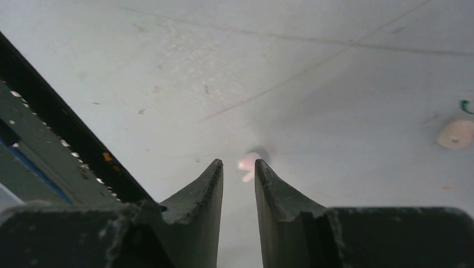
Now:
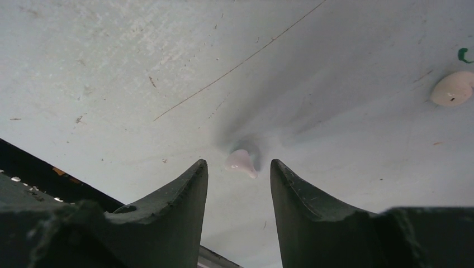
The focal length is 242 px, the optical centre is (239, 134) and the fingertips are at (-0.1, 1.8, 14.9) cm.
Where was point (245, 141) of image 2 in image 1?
[267, 152]
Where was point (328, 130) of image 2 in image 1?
[340, 155]
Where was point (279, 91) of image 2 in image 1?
[303, 113]
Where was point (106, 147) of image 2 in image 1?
[154, 139]
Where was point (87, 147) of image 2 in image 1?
[139, 137]
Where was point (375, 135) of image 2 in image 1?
[385, 168]
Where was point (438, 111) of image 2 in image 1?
[443, 153]
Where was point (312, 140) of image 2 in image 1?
[325, 161]
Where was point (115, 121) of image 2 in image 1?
[168, 118]
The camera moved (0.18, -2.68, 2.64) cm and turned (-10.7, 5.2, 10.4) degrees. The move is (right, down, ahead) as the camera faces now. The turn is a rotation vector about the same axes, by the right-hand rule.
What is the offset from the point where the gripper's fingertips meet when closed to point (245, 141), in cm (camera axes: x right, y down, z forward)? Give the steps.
Match in image 1: (267, 152)
Lens distortion: small
Corrected for the turn = (267, 152) rotated by (10.7, -5.2, -10.4) degrees = (244, 104)
Disparity in y = 104 - 141 = -37 px
Pixels from centre = 104 - 134 = -30 px
Depth = (focal length · move down - pixels from centre · move ahead) / disparity = (242 · (-2.68) - (-30) · 2.64) / (-37) = (-648.56 - (-79.2)) / (-37) = -569.36 / (-37) = 15.4 cm
Right of the camera = (x - centre x) · depth / focal length = (245 - 239) · 15.4 / 242 = 0.4 cm
Down from the camera = (y - centre y) · depth / focal length = (141 - 134) · 15.4 / 242 = 0.4 cm
Offset = (right, down, depth) - fingertips = (0.4, 0.4, 15.4) - (-0.1, 1.8, 14.9) = (0.5, -1.4, 0.5) cm
Between the fingers? maybe
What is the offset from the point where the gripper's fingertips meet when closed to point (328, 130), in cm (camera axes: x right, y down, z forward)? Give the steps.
Match in image 1: (340, 155)
Lens distortion: small
Corrected for the turn = (340, 155) rotated by (10.7, -5.2, -10.4) degrees = (314, 94)
Disparity in y = 94 - 130 = -36 px
Pixels from centre = 94 - 134 = -40 px
Depth = (focal length · move down - pixels from centre · move ahead) / disparity = (242 · (-2.68) - (-40) · 2.64) / (-36) = (-648.56 - (-105.6)) / (-36) = -542.96 / (-36) = 15.1 cm
Right of the camera = (x - centre x) · depth / focal length = (328 - 239) · 15.1 / 242 = 5.6 cm
Down from the camera = (y - centre y) · depth / focal length = (130 - 134) · 15.1 / 242 = -0.2 cm
Offset = (right, down, depth) - fingertips = (5.6, -0.2, 15.1) - (-0.1, 1.8, 14.9) = (5.7, -2.0, 0.2) cm
Between the fingers? no
